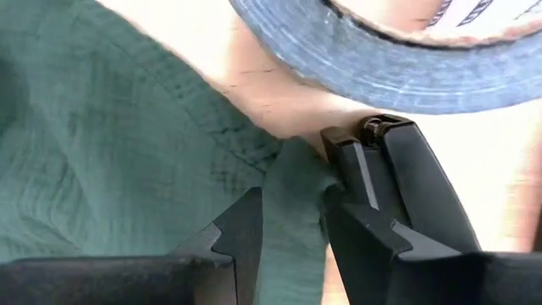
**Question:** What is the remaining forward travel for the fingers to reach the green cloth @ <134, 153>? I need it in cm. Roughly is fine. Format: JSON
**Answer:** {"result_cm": 3}

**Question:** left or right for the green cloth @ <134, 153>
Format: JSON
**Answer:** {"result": "left"}

